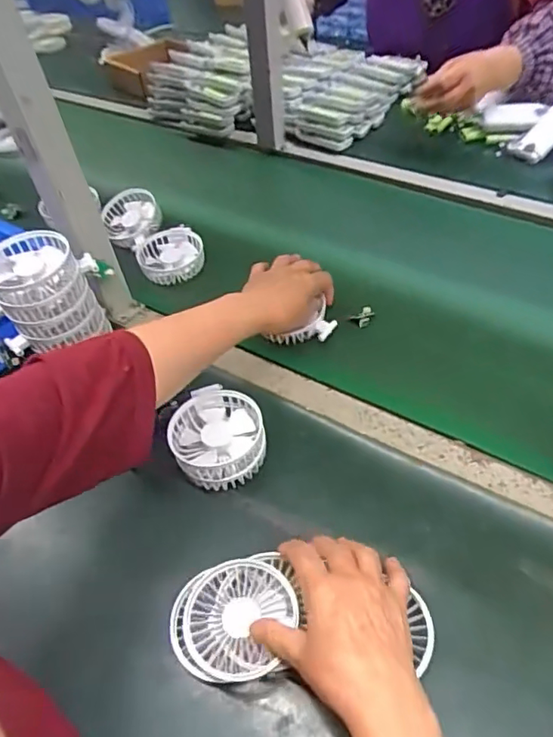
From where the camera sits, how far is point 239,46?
1.042 metres

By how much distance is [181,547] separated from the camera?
51.7 cm

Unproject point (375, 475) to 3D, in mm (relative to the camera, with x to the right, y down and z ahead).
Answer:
(93, 101, 524)

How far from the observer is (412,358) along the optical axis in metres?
0.638

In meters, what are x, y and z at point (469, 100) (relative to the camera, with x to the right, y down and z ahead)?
(0.291, -0.403, 0.833)

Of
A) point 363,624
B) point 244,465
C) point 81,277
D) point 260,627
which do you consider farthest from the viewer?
point 81,277

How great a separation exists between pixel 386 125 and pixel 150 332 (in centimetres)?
66.8

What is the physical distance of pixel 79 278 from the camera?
58.7 cm

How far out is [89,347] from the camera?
1.405ft

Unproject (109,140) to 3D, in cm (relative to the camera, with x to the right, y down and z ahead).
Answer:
(-32.8, -44.8, 108.8)

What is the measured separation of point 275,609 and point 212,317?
262mm

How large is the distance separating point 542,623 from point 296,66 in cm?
96.0

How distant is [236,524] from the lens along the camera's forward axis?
0.531m

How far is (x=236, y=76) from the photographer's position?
3.183ft

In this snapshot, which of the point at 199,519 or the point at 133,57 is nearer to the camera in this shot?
the point at 199,519

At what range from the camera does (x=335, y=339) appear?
0.651 metres

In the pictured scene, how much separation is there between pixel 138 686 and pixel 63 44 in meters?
1.404

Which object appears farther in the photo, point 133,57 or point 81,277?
point 133,57

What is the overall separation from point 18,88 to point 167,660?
1.696 feet

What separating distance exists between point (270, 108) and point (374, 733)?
0.918 metres

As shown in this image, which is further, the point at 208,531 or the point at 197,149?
the point at 197,149

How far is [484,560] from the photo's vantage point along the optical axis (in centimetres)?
46.9

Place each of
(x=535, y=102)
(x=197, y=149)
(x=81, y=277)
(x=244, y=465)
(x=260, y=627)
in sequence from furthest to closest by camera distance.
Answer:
(x=197, y=149) → (x=535, y=102) → (x=81, y=277) → (x=244, y=465) → (x=260, y=627)
